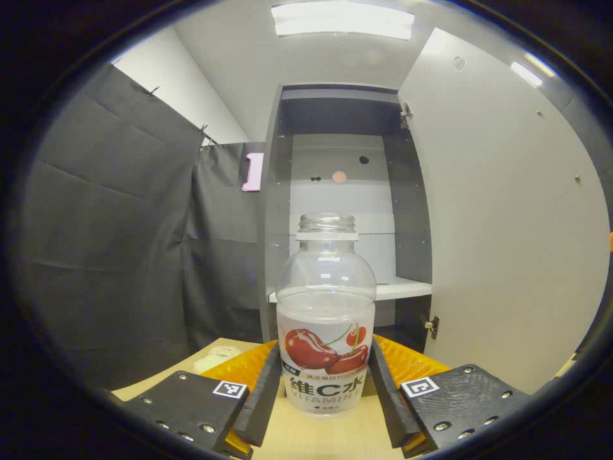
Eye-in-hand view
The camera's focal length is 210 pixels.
Input: Find the depth of pixel (263, 173). Reply in plain English.
Output: From the lens, pixel (263, 173) is about 0.406m away.
Input: Find the depth of pixel (418, 282). Reply in plain English.
Output: In this image, the depth of pixel (418, 282) is roughly 0.457m.
Input: Estimate depth: pixel (178, 186). Reply in plain English.
Output: The estimated depth of pixel (178, 186) from the camera is 1.058m.
Input: For pixel (321, 220) and pixel (335, 101), which is farther from the camera? Reply in plain English.
Output: Between pixel (321, 220) and pixel (335, 101), the greater distance from the camera belongs to pixel (335, 101).
Input: I need to know which is nearer the camera, pixel (415, 373) or pixel (361, 80). Reply in plain English.
Output: Of pixel (415, 373) and pixel (361, 80), the lower depth value goes to pixel (415, 373).
Input: Kindly provide the distance between pixel (321, 220) and pixel (178, 186). Reply in plain English.
Output: The distance separating pixel (321, 220) and pixel (178, 186) is roughly 1.271m.
